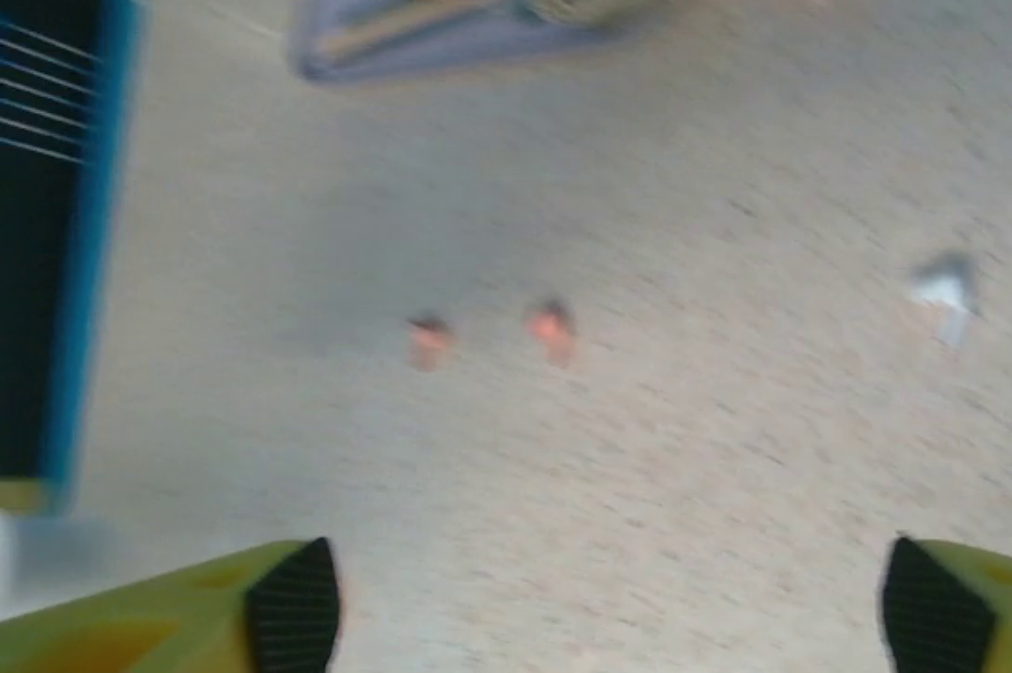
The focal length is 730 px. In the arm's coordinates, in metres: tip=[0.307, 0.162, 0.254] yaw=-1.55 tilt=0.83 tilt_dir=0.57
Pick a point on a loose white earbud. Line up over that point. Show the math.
Loose white earbud: pixel (947, 294)
Spot straight below the gripper: (906, 501)
Gap right in the picture ≈ 0.024 m
Gap up in the picture ≈ 0.084 m
Picture right, in the arm's axes = (cos(yaw), sin(yaw)) = (cos(-1.55), sin(-1.55)) = (0.021, -1.000)
Picture up, in the arm's axes = (-sin(yaw), cos(yaw)) = (1.000, 0.021)
Move = gap right · picture right + gap up · picture up = 0.024 · (0.021, -1.000) + 0.084 · (1.000, 0.021) = (0.085, -0.022) m
Target = tip + move = (0.307, 0.162) + (0.085, -0.022) = (0.392, 0.140) m
Length of the move = √(0.085² + (-0.022)²) = 0.088 m
Lined up before the move (within 0.02 m)? 0.088 ≥ 0.02, so no
